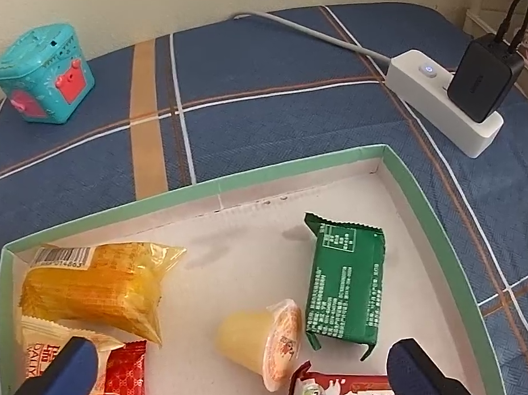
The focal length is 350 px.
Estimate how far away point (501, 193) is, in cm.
22.8
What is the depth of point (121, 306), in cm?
17.1
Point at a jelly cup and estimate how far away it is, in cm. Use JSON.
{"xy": [262, 340], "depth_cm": 15.9}
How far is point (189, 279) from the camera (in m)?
0.220
